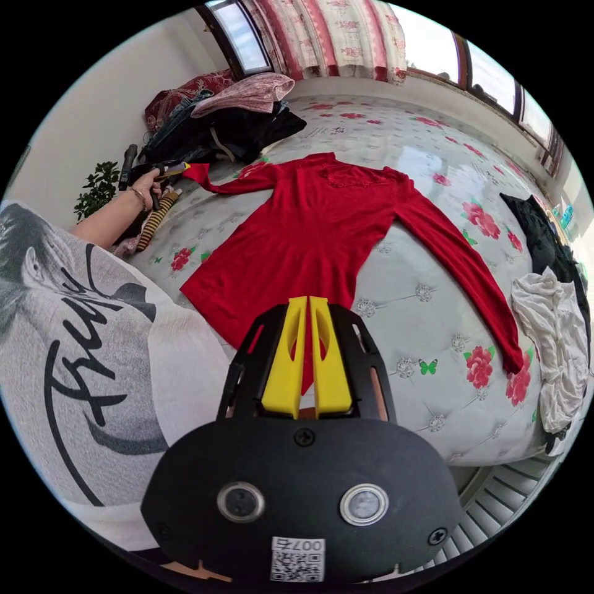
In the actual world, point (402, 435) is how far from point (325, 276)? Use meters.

0.422 meters

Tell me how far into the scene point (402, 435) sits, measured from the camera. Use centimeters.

4.0 centimeters

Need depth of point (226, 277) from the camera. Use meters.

0.520 meters

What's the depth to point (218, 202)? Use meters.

0.707 meters

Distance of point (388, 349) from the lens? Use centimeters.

36.3 centimeters

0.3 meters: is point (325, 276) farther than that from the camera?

yes

